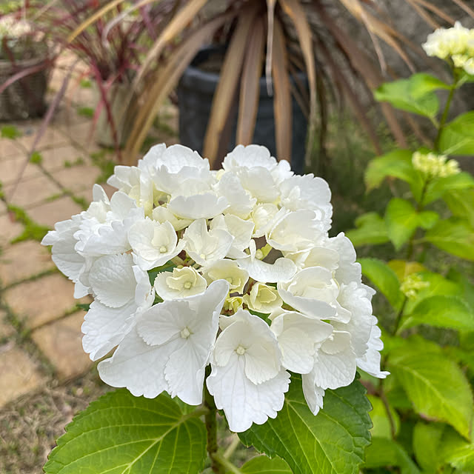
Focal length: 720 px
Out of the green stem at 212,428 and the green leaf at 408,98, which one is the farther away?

the green leaf

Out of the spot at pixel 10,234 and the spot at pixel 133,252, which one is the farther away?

the spot at pixel 10,234

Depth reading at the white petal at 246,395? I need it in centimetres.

33.0 centimeters

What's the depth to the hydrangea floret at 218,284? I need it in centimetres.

32.1 centimeters

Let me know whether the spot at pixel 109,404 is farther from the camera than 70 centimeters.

no

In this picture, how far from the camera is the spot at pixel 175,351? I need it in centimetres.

33.4 centimeters

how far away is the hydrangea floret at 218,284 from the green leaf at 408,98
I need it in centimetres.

37.9 centimeters

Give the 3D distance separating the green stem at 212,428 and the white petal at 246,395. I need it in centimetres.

9.3 centimeters

